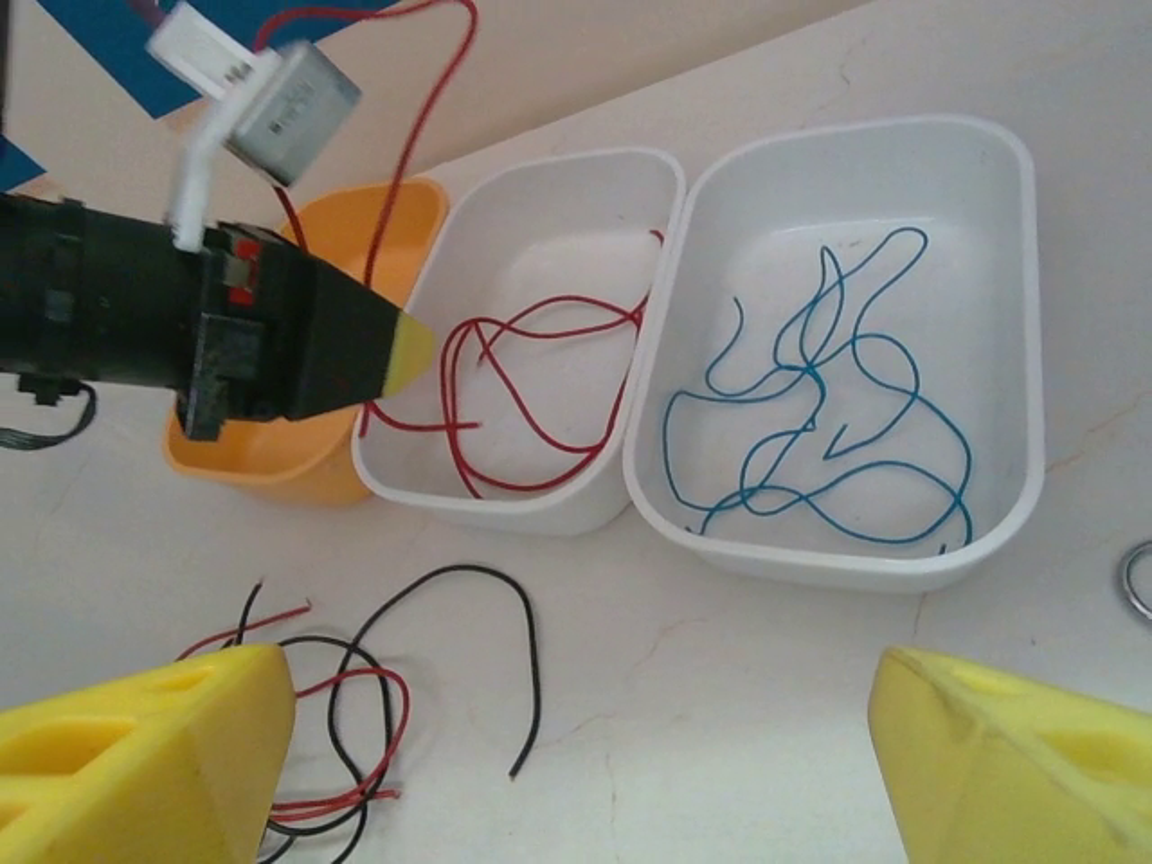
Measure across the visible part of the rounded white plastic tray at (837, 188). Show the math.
Real size: about 16.1 cm
Edges: (647, 354), (1039, 354)
Apparent size = 1039 - 647 = 392 px
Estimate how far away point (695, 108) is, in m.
0.529
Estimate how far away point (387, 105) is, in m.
0.585
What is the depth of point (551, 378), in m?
0.443
